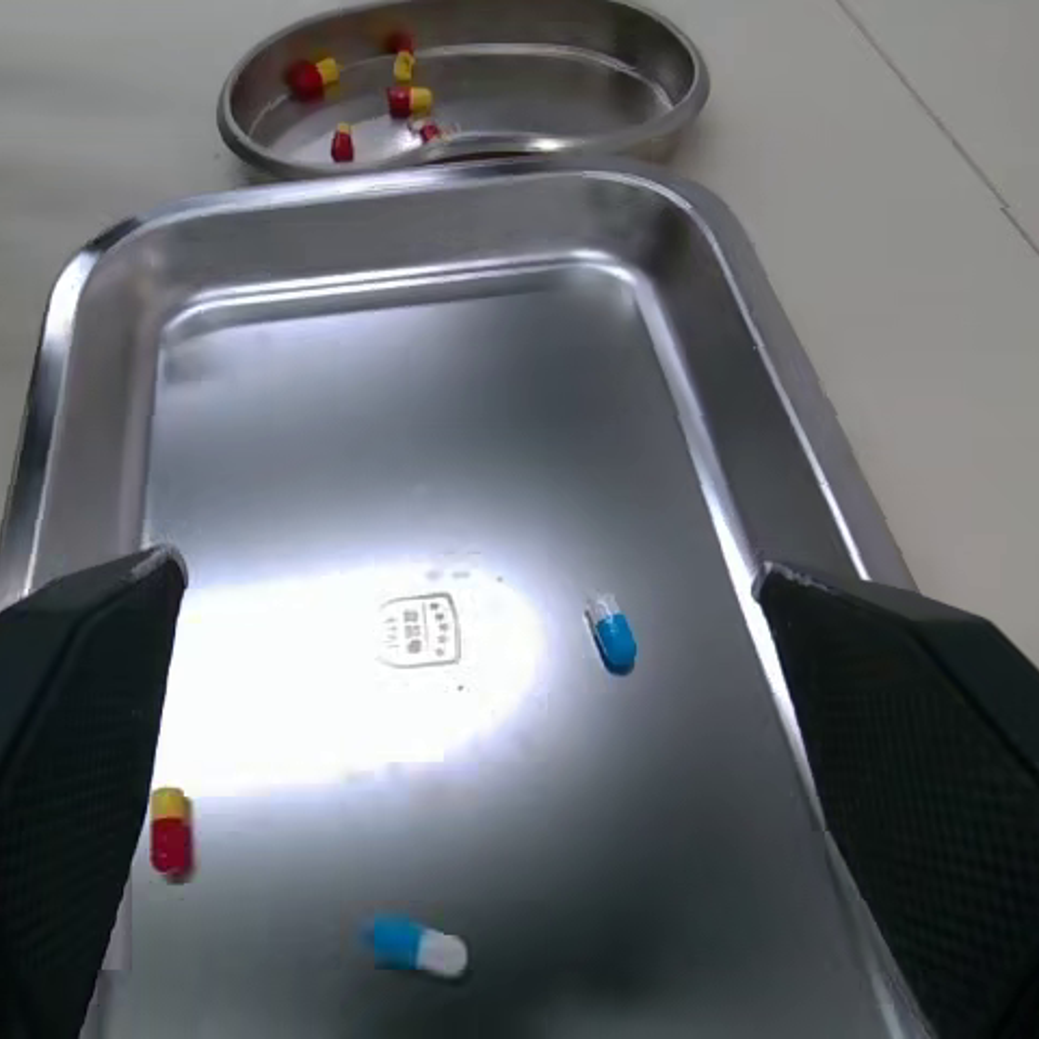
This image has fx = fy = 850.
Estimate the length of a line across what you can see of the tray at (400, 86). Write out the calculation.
Actual span ≈ 17.9 cm
Edge pixels: (222, 95), (706, 71)
Span in pixels = √((706 - 222)² + (95 - 71)²) = 485 px
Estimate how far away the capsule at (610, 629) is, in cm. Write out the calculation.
Actual span ≈ 2.1 cm
Edge pixels: (597, 595), (628, 672)
Span in pixels = √((628 - 597)² + (672 - 595)²) = 83 px
Distance = focal length · actual span / span in pixels = 850 · 2.1 / 83 = 21.5 cm
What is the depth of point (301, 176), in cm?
28.4
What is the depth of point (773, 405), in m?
0.217
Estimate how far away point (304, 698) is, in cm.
20.6
